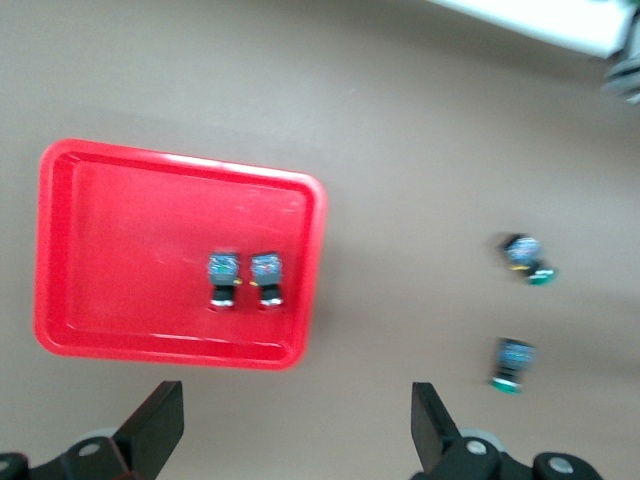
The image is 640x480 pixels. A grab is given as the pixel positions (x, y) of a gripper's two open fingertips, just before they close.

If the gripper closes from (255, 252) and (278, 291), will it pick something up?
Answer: No

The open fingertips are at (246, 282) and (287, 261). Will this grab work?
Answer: Yes

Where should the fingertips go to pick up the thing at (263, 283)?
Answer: [[244, 278], [287, 274]]

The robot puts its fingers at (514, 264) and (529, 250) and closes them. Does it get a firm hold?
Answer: No

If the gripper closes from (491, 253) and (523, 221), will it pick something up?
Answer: No

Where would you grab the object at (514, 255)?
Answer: [[500, 277], [542, 238]]

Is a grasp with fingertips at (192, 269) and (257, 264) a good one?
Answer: No

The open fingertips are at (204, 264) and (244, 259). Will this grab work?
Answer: Yes

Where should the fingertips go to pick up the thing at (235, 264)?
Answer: [[217, 313], [230, 248]]

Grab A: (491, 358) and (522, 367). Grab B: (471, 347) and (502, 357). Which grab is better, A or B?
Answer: A

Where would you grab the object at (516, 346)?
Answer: [[487, 347], [531, 363]]

